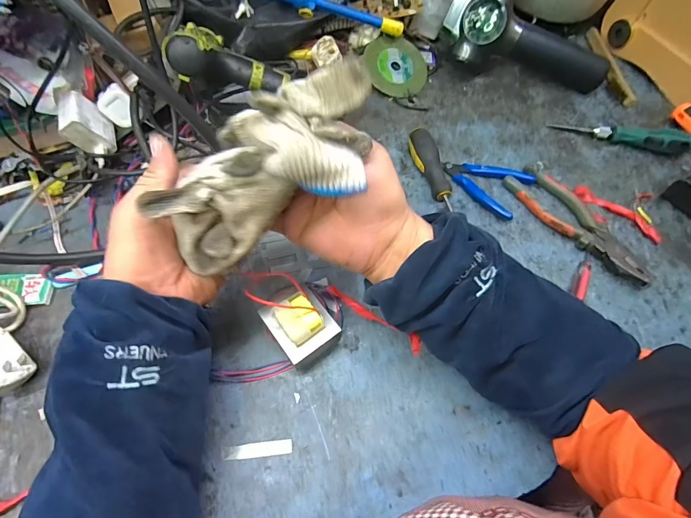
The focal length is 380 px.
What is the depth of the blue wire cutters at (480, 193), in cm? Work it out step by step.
Edges: (443, 168), (512, 214)
Physical span: about 10.9 cm
Apparent span = sqrt((512 - 443)^2 + (214 - 168)^2) = 83 px
Distance from the camera = focal length * physical span / apparent span = 380 * 10.9 / 83 = 49.9 cm
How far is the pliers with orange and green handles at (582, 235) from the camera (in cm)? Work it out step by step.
Edges: (509, 177), (646, 285)
Physical span: about 21.4 cm
Apparent span = sqrt((646 - 509)^2 + (285 - 177)^2) = 174 px
Distance from the camera = focal length * physical span / apparent span = 380 * 21.4 / 174 = 46.7 cm
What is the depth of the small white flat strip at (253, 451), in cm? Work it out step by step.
Edges: (223, 454), (292, 445)
Physical span: about 6.6 cm
Apparent span = sqrt((292 - 223)^2 + (454 - 445)^2) = 70 px
Distance from the camera = focal length * physical span / apparent span = 380 * 6.6 / 70 = 35.8 cm
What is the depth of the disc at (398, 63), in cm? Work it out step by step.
Edges: (364, 66), (426, 66)
Physical span: about 9.7 cm
Apparent span = 426 - 364 = 62 px
Distance from the camera = focal length * physical span / apparent span = 380 * 9.7 / 62 = 59.5 cm
